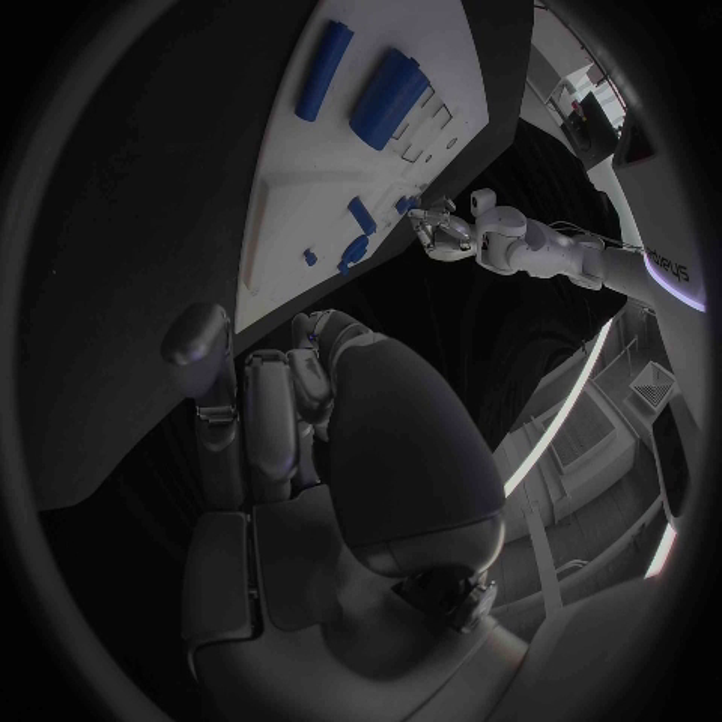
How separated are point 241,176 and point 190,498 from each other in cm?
110.8

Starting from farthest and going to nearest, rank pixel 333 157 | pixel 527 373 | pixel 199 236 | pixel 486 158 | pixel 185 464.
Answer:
pixel 527 373, pixel 185 464, pixel 486 158, pixel 333 157, pixel 199 236

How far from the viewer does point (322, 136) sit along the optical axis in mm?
117

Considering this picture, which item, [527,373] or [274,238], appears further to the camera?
[527,373]

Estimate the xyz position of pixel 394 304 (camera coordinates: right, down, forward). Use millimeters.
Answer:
(186, -206, 921)

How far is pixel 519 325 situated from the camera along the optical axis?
88.6cm

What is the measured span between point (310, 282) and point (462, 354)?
85.7cm

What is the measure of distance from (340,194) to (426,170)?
0.195 m

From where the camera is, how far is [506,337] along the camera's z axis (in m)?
0.904

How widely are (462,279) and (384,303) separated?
38.1 centimetres

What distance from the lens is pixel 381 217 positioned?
329 mm

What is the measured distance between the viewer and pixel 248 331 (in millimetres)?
325

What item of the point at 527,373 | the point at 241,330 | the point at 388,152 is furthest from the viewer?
the point at 527,373

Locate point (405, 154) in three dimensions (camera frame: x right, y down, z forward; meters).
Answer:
(0.053, -0.173, 0.167)

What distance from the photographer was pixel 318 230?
0.206 m

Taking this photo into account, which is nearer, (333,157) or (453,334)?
(333,157)

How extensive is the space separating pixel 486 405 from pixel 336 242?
1144 mm

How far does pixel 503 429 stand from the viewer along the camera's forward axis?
111.1 centimetres

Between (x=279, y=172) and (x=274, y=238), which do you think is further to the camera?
(x=274, y=238)

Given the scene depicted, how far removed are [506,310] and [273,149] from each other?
3.699 feet

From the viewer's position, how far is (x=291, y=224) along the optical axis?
0.539ft

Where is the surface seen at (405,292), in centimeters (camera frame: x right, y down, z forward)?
(23.2, -24.9, 89.9)

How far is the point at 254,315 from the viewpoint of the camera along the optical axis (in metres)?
0.283
